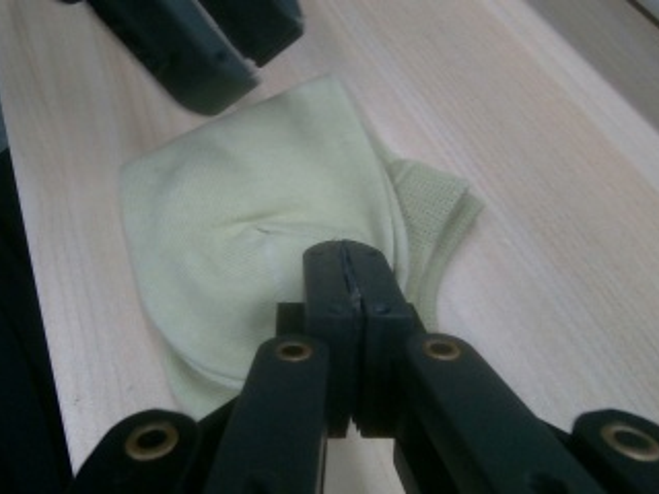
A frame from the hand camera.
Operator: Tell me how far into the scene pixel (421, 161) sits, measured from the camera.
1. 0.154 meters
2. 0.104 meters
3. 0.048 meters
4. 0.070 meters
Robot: 1. 0.154 meters
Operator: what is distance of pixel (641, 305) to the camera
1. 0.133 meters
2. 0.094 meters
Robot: 1. 0.133 meters
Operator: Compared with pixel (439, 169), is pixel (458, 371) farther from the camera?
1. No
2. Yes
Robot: 1. No
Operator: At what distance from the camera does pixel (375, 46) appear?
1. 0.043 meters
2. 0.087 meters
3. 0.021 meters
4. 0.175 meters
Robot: 4. 0.175 meters
